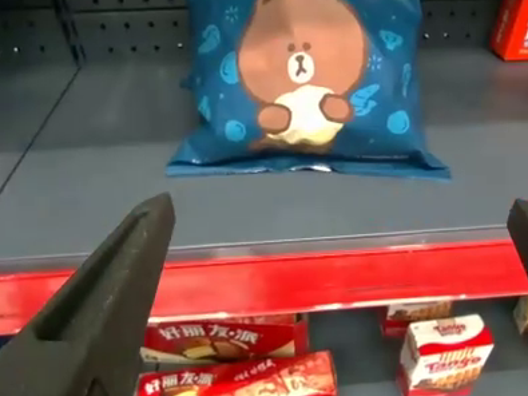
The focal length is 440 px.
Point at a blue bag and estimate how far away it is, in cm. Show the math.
Pixel: (302, 82)
Edges: (189, 77), (416, 80)
Size in the image = sqrt((416 - 189)^2 + (80 - 77)^2) = 227 px
Physical size: about 17.8 cm
Distance = focal length * physical size / size in the image = 440 * 17.8 / 227 = 34.5 cm
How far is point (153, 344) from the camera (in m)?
0.572
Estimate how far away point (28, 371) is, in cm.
6.9
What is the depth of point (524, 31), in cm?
49.9
